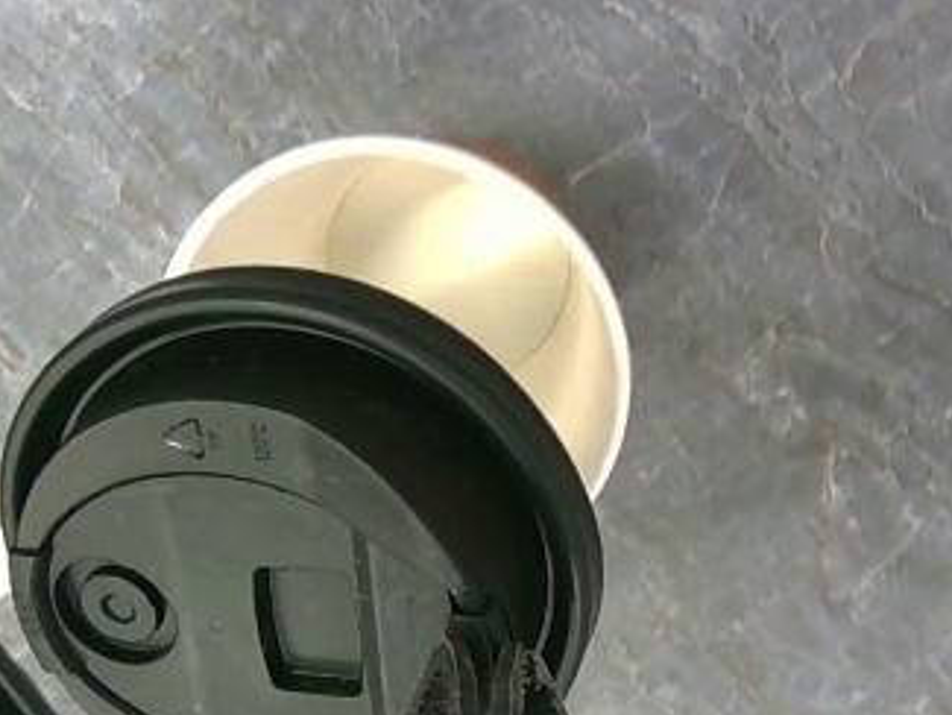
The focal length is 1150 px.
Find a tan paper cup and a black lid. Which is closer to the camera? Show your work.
Tan paper cup: at (408, 218), depth: about 28.9 cm
Black lid: at (270, 470), depth: about 14.2 cm
Depths: 14.2 < 28.9
Closer to the camera: black lid
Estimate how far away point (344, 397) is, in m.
0.142
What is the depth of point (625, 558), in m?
0.328
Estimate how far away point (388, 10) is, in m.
0.268
